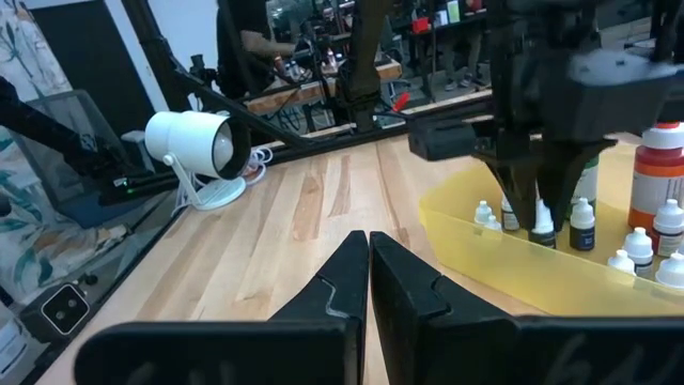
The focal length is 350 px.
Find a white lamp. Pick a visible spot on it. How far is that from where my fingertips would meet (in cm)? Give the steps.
Where the fingertips would meet: at (374, 250), depth: about 10.9 cm
White lamp: at (188, 137), depth: about 55.5 cm
Ahead = object depth - fingertip depth = 55.5 - 10.9 = 44.6 cm
Right of the fingertips: about -25.3 cm
Down from the fingertips: about -10.4 cm
Distance = sqrt(ahead^2 + right^2 + down^2) = sqrt(44.6^2 + (-25.3)^2 + (-10.4)^2) = 52.3 cm
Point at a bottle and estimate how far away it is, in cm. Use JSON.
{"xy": [583, 220], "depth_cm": 29.8}
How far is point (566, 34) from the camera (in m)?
0.213
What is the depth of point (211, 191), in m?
0.653
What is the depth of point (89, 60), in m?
2.602
